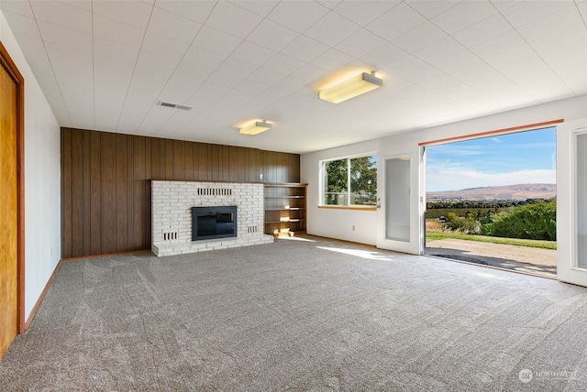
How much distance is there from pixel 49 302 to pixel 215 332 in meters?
2.05

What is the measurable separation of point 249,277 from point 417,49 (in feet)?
10.8

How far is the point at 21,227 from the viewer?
7.82 ft

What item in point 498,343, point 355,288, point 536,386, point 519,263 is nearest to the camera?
point 536,386

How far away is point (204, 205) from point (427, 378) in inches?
221

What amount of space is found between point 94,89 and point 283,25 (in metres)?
2.67

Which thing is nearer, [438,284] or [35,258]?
[35,258]

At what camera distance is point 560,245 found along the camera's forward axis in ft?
12.1

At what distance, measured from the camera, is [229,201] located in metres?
6.83

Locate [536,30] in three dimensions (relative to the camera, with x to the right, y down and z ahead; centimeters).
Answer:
(185, -126, 215)

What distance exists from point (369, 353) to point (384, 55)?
2473 millimetres

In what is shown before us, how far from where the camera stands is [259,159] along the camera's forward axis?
7680 millimetres

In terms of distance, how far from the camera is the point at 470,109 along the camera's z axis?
4113mm

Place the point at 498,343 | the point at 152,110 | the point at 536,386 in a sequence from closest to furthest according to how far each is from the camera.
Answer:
1. the point at 536,386
2. the point at 498,343
3. the point at 152,110

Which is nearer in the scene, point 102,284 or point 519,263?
point 102,284

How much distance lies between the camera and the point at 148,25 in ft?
6.82

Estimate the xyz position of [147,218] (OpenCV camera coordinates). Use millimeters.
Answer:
(-3120, 479, 6008)

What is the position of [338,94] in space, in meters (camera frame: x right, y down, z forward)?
(0.52, -1.16, 3.23)

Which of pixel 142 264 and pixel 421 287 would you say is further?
pixel 142 264

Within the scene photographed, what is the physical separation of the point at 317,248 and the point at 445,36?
15.1 feet

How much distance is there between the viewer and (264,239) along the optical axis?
6750 mm

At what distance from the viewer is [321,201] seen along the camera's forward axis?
26.3 feet

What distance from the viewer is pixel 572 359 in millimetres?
1961
